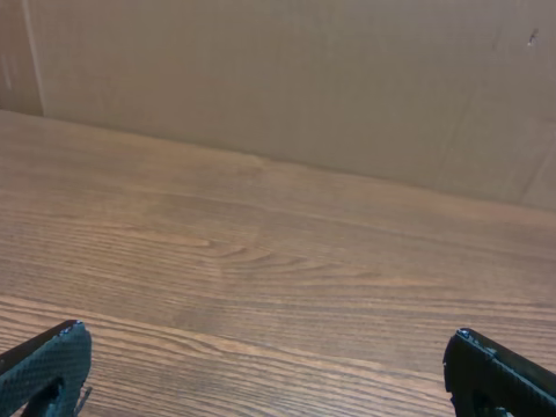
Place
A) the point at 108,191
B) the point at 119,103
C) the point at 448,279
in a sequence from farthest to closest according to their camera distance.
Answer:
1. the point at 119,103
2. the point at 108,191
3. the point at 448,279

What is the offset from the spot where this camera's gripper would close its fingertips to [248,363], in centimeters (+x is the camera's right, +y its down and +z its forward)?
(-2.0, 8.3, 18.8)

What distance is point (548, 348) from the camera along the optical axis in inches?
13.76

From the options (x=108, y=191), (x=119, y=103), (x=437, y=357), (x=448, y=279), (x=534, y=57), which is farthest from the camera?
(x=119, y=103)

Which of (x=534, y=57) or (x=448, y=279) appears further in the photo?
(x=534, y=57)

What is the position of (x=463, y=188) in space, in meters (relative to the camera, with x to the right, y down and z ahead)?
(0.307, -0.034, 0.625)

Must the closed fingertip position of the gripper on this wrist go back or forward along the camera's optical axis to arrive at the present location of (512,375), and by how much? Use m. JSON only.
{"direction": "back", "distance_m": 0.024}

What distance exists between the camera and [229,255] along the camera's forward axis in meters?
0.390

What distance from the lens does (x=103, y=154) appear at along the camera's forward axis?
0.546 metres

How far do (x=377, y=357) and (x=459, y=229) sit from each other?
0.285 metres

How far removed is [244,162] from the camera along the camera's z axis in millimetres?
596

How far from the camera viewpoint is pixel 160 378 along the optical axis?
26.0 centimetres

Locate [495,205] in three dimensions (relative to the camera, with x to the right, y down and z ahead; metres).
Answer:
(0.349, -0.005, 0.608)

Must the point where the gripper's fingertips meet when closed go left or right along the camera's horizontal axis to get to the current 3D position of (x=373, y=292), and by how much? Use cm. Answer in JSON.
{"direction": "right", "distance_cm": 9.8}

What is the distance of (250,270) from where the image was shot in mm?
375

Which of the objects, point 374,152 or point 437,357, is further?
point 374,152

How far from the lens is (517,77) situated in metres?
0.531

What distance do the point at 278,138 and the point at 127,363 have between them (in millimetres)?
428

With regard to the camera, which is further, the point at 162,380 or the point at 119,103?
the point at 119,103

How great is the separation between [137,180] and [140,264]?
174 mm

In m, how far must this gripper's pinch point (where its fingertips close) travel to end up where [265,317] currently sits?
0.238

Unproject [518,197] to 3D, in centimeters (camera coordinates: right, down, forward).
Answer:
(39.6, -1.8, 62.3)

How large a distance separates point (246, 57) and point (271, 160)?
0.163m

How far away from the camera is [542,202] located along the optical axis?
623mm

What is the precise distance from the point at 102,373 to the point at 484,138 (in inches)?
23.15

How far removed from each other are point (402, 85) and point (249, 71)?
0.226m

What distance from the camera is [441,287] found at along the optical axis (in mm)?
402
